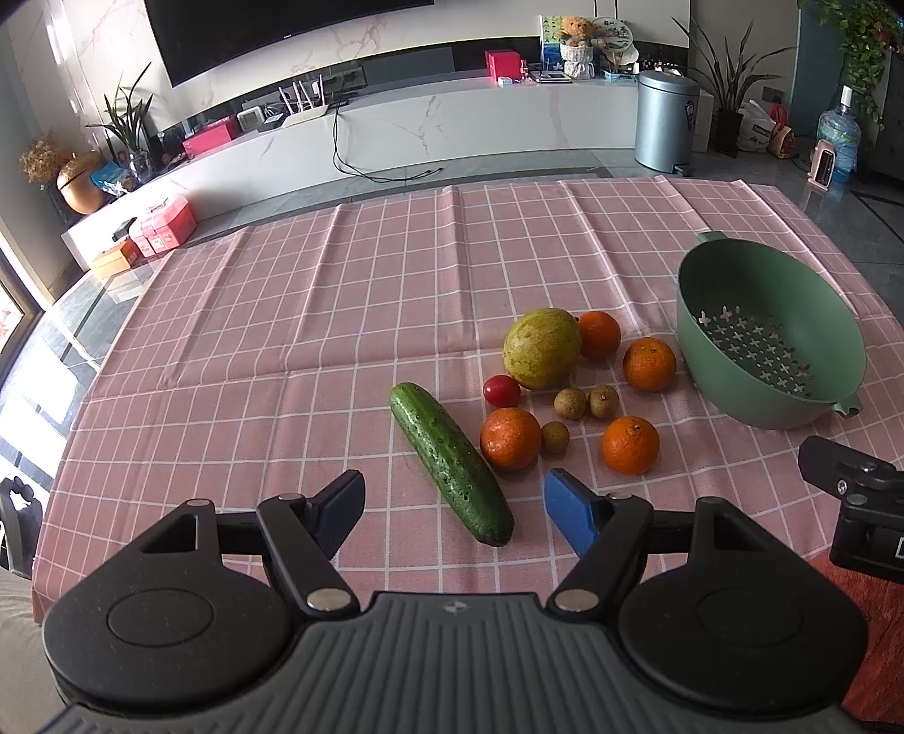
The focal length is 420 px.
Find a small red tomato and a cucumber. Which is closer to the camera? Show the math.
Small red tomato: pixel (502, 390), depth: about 32.8 cm
Cucumber: pixel (451, 462), depth: about 27.7 cm
Depths: 27.7 < 32.8
Answer: cucumber
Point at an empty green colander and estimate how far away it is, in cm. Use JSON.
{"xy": [772, 350], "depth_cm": 33.3}
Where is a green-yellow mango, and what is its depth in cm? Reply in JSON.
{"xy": [541, 349], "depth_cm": 30.4}
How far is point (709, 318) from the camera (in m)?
0.365
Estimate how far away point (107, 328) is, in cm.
129.0
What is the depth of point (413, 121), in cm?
142.7
